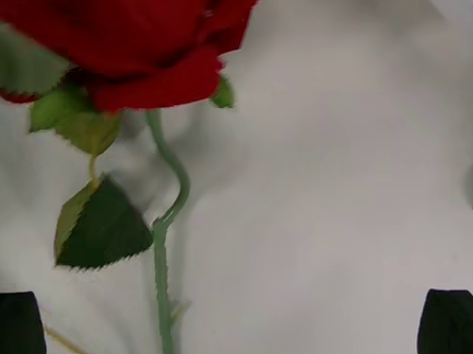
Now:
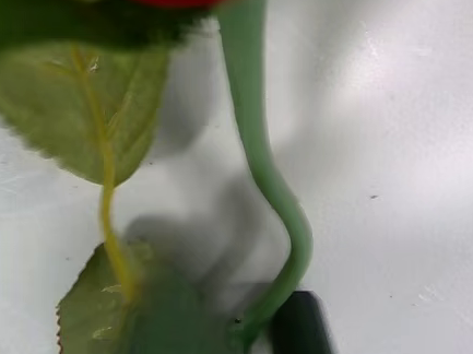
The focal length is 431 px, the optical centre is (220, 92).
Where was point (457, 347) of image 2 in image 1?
[308, 233]
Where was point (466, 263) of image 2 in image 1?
[305, 187]
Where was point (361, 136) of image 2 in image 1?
[241, 122]
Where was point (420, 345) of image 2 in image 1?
[287, 232]
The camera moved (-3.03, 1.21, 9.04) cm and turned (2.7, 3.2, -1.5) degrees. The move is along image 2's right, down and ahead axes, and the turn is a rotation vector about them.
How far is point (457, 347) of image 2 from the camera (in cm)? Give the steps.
Same point in image 1: (308, 233)
Lens distortion: too large to triangulate
Estimated depth ~ 10.3 cm
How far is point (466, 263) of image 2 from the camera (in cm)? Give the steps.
Same point in image 1: (305, 187)
Lens distortion: small
Corrected for the turn = (305, 187) rotated by (-2.7, -3.2, 1.5) degrees = (278, 209)
Parallax in x = 278 - 466 = -188 px
Pixels from centre = 278 - 220 = 58 px
Depth = (focal length * move right - pixels from centre * move ahead) / parallax = (431 * (-3.03) - 58 * 9.04) / (-188) = (-1305.93 - 524.32) / (-188) = -1830.25 / (-188) = 9.7 cm
